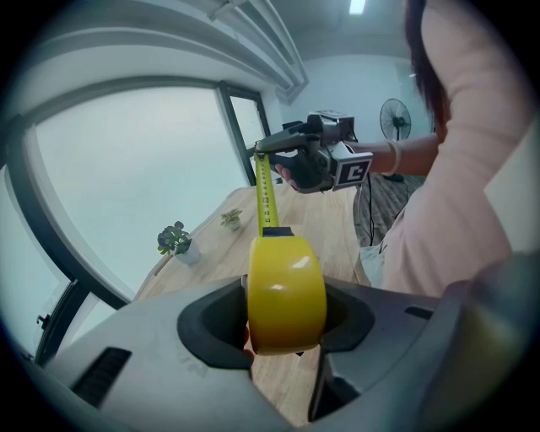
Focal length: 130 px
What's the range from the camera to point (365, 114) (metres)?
Its depth is about 1.837 metres.
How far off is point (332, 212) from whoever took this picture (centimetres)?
I'd estimate 45.1 centimetres.
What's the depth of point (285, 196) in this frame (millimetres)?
643 millimetres, roughly.
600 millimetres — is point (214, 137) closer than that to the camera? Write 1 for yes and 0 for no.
0
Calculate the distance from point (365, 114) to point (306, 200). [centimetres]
It comes to 294.8 centimetres.
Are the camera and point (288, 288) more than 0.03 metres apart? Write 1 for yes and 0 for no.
1
